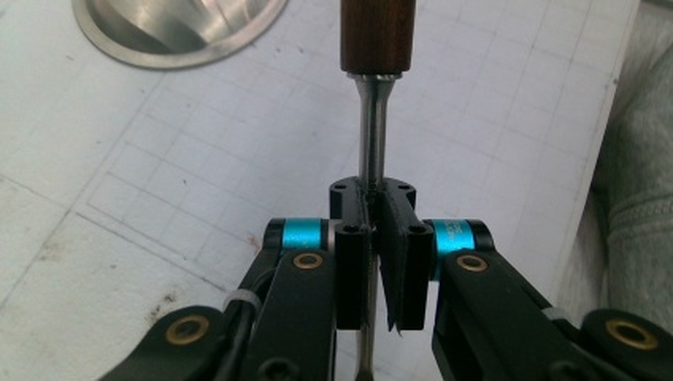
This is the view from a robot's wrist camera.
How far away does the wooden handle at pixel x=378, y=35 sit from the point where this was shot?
8.8 cm.
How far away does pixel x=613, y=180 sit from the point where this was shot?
20.4 cm.
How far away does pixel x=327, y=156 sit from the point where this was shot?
19.0 cm.
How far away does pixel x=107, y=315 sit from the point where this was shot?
16.8 cm.
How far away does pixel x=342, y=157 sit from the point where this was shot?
18.9 cm.
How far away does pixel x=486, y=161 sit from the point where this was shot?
18.6 cm.
